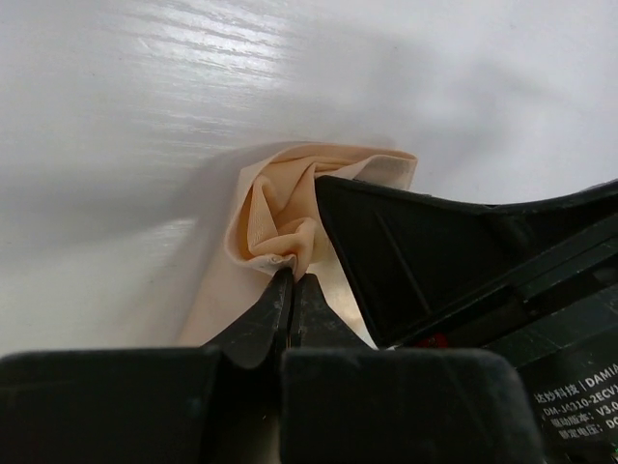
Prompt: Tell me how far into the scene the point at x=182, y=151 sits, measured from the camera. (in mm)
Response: around 151 millimeters

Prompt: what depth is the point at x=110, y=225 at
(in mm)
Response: around 147 millimeters

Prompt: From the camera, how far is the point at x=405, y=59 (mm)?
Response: around 191 millimeters

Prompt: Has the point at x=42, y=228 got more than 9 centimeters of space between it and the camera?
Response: yes

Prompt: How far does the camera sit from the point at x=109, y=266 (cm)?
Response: around 15.4 centimeters

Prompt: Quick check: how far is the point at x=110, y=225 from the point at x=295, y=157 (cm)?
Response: around 8.4 centimeters

